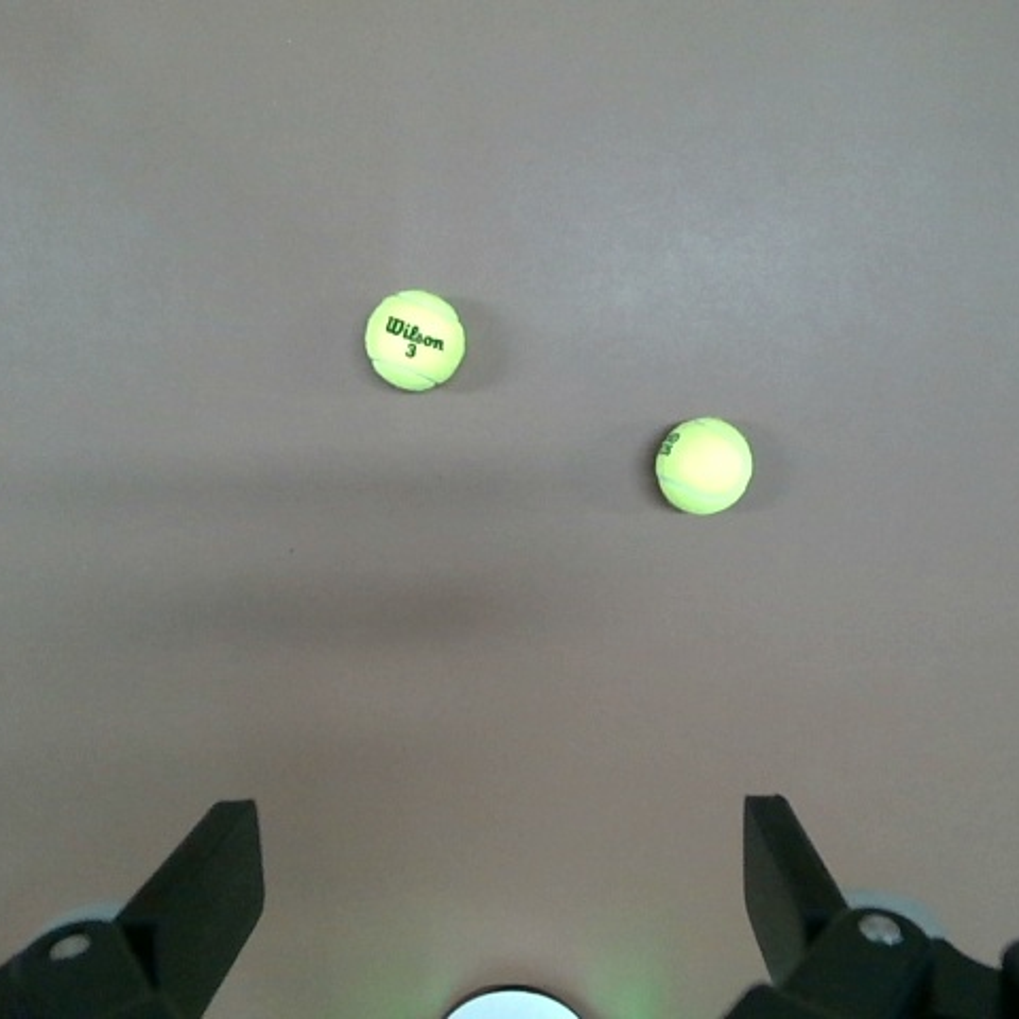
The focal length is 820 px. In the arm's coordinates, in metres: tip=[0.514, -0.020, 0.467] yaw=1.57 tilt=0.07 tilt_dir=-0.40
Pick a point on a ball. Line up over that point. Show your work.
Ball: pixel (705, 465)
Where the gripper would land: (553, 480)
Error right in the picture ≈ 0.107 m
Error up in the picture ≈ 0.017 m
Picture right, in the arm's axes = (cos(yaw), sin(yaw)) = (cos(1.57), sin(1.57)) = (0.001, 1.000)
Picture up, in the arm's axes = (-sin(yaw), cos(yaw)) = (-1.000, 0.001)
Move = error right * picture right + error up * picture up = 0.107 * (0.001, 1.000) + 0.017 * (-1.000, 0.001) = (-0.017, 0.107) m
New position = tip + move = (0.514, -0.020) + (-0.017, 0.107) = (0.497, 0.087) m
Length of the move = sqrt((-0.017)^2 + 0.107^2) = 0.108 m
Lined up to begin with (within 0.02 m)? 0.108 >= 0.02, so no
